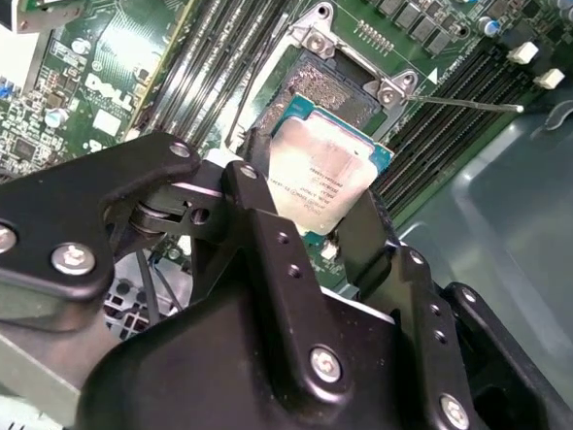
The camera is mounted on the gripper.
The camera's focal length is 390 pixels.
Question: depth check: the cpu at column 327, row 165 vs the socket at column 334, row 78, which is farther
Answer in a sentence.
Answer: The socket is the more distant one.

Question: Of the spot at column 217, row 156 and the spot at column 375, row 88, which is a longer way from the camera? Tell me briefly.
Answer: Farther: the spot at column 375, row 88

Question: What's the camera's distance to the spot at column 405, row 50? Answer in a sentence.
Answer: It's roughly 19.2cm from the lens.

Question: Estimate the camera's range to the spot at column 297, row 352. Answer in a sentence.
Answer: It's about 6.3cm away.

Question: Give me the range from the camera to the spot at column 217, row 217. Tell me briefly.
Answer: 11.0cm, roughly.

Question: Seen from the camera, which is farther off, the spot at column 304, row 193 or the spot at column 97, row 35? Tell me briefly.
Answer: Looks like the spot at column 97, row 35.

